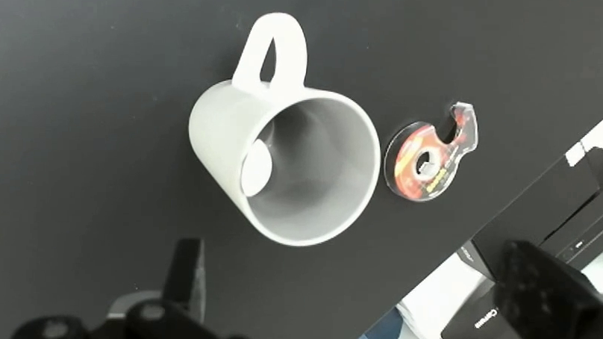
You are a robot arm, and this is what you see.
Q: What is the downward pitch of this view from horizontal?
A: ~59°
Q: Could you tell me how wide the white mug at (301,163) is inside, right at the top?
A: ~0.08 m
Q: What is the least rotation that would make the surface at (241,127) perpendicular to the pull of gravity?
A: ~86°
